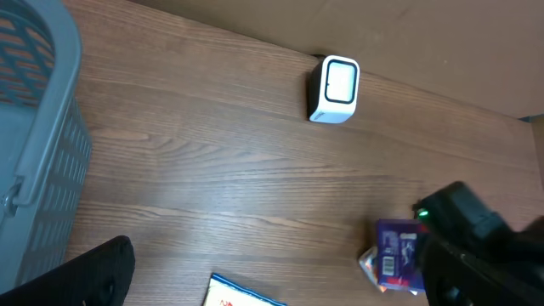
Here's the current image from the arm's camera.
Does the end effector have to travel left to line up with the basket at (44,133)?
Answer:
yes
Suppose you drive the end effector forward by 20 cm. Would you still come up short of the basket at (44,133)?
Answer:
no
